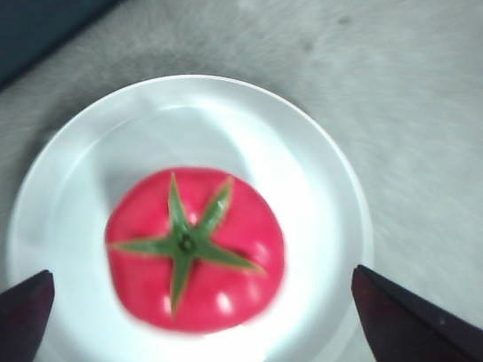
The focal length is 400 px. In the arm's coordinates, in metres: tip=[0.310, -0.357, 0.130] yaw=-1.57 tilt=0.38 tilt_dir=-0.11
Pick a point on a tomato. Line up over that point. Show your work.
Tomato: at (195, 238)
Going straight down, the gripper lands at: (203, 257)
Error right in the picture ≈ -0.003 m
Error up in the picture ≈ 0.007 m
Picture right, in the arm's axes = (cos(yaw), sin(yaw)) = (cos(-1.57), sin(-1.57)) = (0.001, -1.000)
Picture up, in the arm's axes = (-sin(yaw), cos(yaw)) = (1.000, 0.001)
Move = error right × picture right + error up × picture up = -0.003 × (0.001, -1.000) + 0.007 × (1.000, 0.001) = (0.007, 0.003) m
Target = tip + move = (0.310, -0.357) + (0.007, 0.003) = (0.317, -0.354) m
Distance to move = √(0.007² + 0.003²) = 0.008 m
Lined up before moving (within 0.02 m)? 0.008 < 0.02, so yes
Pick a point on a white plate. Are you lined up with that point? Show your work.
White plate: at (230, 125)
Going straight down, the gripper lands at: (203, 257)
Error right in the picture ≈ 0.018 m
Error up in the picture ≈ 0.061 m
Picture right, in the arm's axes = (cos(yaw), sin(yaw)) = (cos(-1.57), sin(-1.57)) = (0.001, -1.000)
Picture up, in the arm's axes = (-sin(yaw), cos(yaw)) = (1.000, 0.001)
Move = error right × picture right + error up × picture up = 0.018 × (0.001, -1.000) + 0.061 × (1.000, 0.001) = (0.061, -0.018) m
Target = tip + move = (0.310, -0.357) + (0.061, -0.018) = (0.371, -0.375) m
Distance to move = √(0.061² + (-0.018)²) = 0.064 m
Lined up (within 0.02 m)? 0.064 ≥ 0.02, so no
